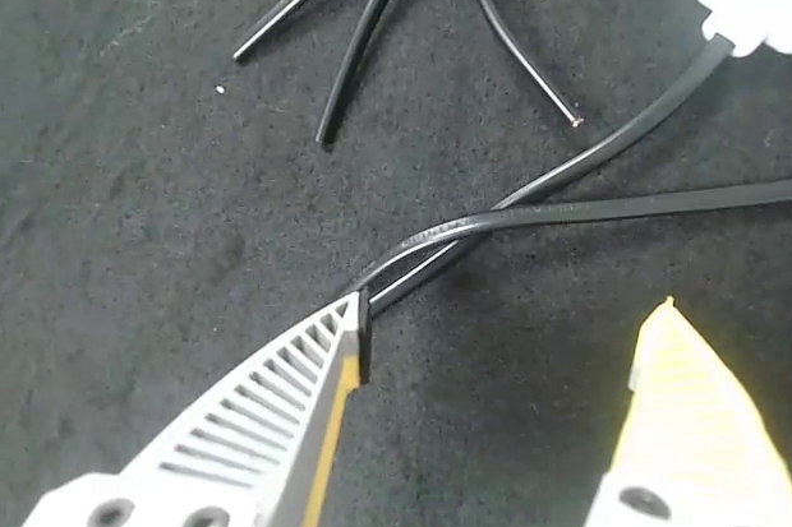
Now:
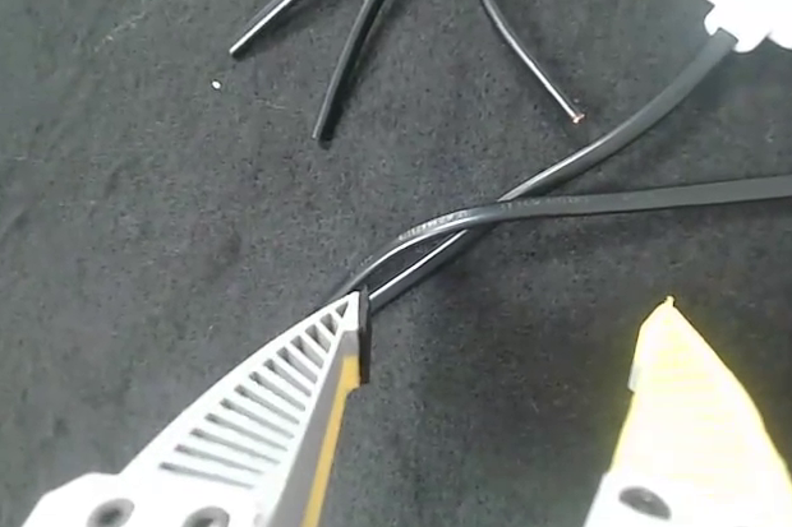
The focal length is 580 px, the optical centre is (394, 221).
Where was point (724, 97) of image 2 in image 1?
[723, 101]
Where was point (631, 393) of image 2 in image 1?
[631, 393]
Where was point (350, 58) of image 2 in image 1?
[352, 62]
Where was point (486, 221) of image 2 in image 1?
[487, 228]
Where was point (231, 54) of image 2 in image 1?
[235, 59]
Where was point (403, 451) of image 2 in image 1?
[404, 451]
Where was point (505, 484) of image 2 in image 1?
[505, 484]
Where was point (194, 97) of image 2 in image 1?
[198, 101]
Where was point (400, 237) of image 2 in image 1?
[403, 244]
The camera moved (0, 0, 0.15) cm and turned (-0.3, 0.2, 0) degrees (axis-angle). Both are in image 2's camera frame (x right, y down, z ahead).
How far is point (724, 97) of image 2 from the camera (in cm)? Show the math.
Same point in image 1: (723, 101)
Lens distortion: small
Without the rotation = (723, 101) rotated by (0.3, -0.2, 0) degrees = (721, 98)
Parallax in x = 721 - 724 = -3 px, too small to triangulate
Depth by eye ~ 13.2 cm
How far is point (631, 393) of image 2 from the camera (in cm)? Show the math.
Same point in image 1: (631, 393)
Lens distortion: small
Without the rotation = (631, 393) rotated by (0.3, -0.2, 0) degrees = (628, 389)
Parallax in y = 389 - 393 = -4 px, too small to triangulate
Depth by eye ~ 12.8 cm
